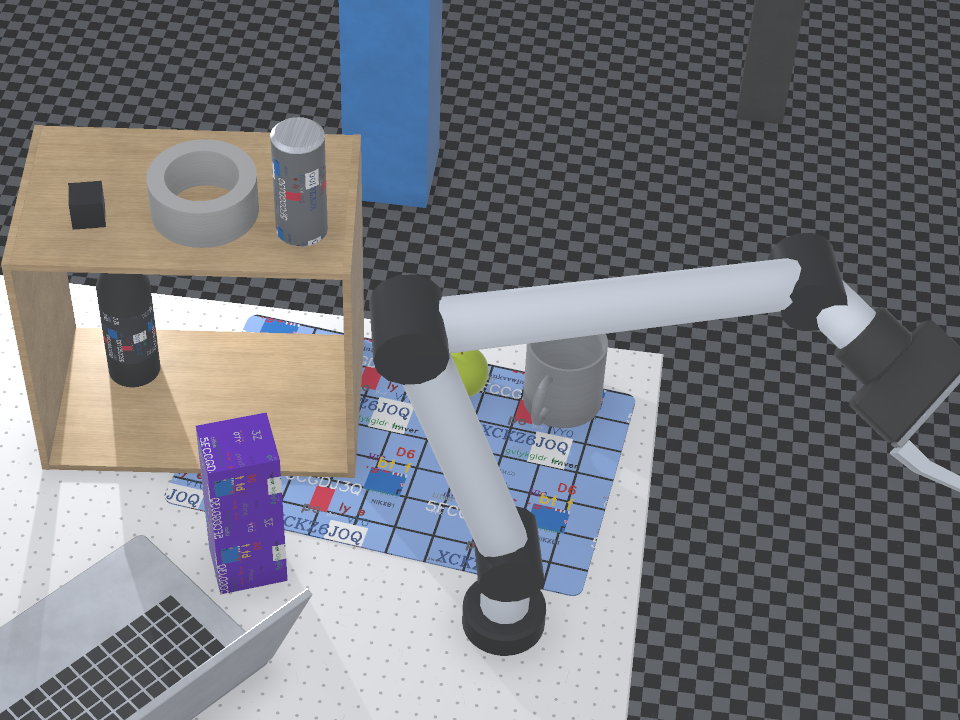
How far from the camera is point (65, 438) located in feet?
7.52

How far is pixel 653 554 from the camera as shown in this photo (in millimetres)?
3196

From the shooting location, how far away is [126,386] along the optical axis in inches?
92.44

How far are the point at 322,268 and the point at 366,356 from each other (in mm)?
370

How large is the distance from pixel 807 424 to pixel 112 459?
57.91 inches

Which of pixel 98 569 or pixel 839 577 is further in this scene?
pixel 839 577

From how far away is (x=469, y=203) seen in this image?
3.73 meters

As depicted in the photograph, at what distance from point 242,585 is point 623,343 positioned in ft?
4.77

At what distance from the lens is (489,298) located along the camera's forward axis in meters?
1.83

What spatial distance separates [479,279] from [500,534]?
1629 millimetres

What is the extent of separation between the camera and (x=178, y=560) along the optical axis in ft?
7.20

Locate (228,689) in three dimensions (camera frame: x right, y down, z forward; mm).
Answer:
(-257, 336, 2072)

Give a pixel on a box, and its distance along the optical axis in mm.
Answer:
(243, 502), 2064 mm

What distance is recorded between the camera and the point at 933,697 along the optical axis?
9.944ft

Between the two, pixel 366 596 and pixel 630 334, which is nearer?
pixel 366 596

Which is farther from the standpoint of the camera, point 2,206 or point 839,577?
point 2,206

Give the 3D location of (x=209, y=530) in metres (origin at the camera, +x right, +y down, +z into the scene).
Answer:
(-0.286, 0.180, 2.147)

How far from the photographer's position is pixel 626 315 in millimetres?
1893
